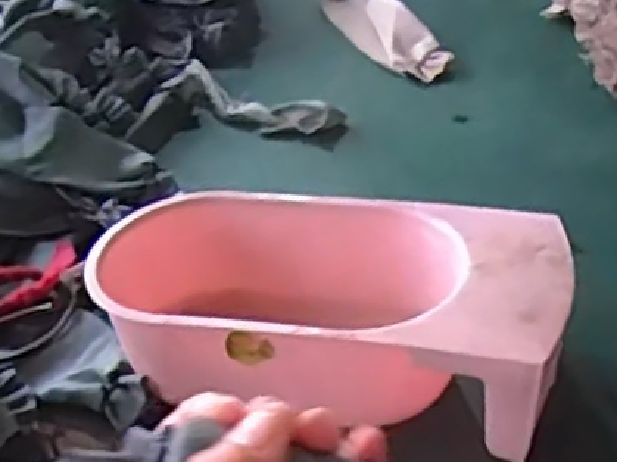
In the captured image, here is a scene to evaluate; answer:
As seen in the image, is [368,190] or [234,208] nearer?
[234,208]

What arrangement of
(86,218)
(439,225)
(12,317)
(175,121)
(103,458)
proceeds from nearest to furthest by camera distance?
(103,458), (439,225), (12,317), (86,218), (175,121)

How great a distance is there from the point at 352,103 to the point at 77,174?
0.298 metres

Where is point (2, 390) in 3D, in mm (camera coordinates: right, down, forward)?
(-202, 105, 639)

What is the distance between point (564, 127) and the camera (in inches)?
35.21

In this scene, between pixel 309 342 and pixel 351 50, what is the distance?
597 millimetres

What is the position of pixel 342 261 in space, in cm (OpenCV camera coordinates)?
(2.3, 2.0, 65.3)

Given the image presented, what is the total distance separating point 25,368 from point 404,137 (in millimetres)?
415

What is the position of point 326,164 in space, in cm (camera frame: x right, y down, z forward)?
(1.6, -6.0, 87.9)

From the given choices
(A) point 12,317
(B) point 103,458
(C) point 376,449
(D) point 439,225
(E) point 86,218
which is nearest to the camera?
(B) point 103,458

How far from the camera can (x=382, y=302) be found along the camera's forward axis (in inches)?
25.62

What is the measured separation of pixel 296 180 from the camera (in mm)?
861

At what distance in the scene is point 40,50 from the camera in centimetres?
95.3

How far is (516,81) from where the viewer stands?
0.979 metres

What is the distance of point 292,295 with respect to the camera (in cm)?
67.2

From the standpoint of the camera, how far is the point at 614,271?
0.718 metres

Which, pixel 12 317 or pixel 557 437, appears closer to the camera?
pixel 557 437

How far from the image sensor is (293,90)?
1011mm

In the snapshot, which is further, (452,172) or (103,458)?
(452,172)

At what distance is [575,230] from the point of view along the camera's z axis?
0.761 meters

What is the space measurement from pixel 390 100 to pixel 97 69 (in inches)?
12.34

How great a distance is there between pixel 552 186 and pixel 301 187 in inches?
8.38

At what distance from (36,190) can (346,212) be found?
28.2cm
